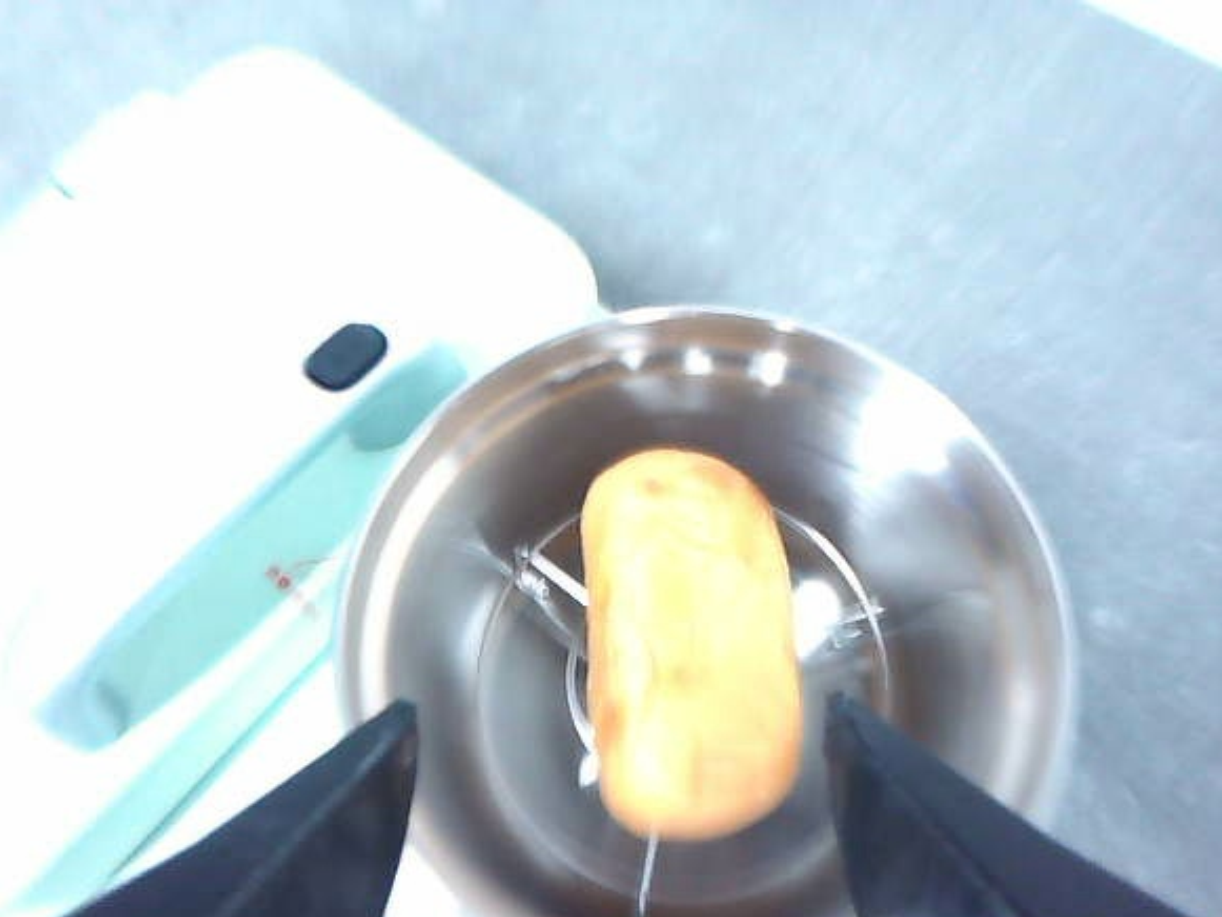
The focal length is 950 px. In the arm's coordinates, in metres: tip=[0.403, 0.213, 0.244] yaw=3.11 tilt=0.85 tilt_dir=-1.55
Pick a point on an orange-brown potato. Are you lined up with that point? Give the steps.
Orange-brown potato: pixel (690, 638)
Going straight down, the gripper lands at: (641, 833)
Offset right in the image ≈ 0.011 m
Offset up in the image ≈ 0.038 m
Image right, in the arm's axes = (cos(yaw), sin(yaw)) = (cos(3.11), sin(3.11)) = (-1.000, 0.032)
Image up, in the arm's axes = (-sin(yaw), cos(yaw)) = (-0.032, -1.000)
Move = offset right · image right + offset up · image up = 0.011 · (-1.000, 0.032) + 0.038 · (-0.032, -1.000) = (-0.012, -0.038) m
Goal = tip + move = (0.403, 0.213) + (-0.012, -0.038) = (0.391, 0.175) m
Length of the move = √((-0.012)² + (-0.038)²) = 0.040 m
Lined up (within 0.02 m)? 0.040 ≥ 0.02, so no
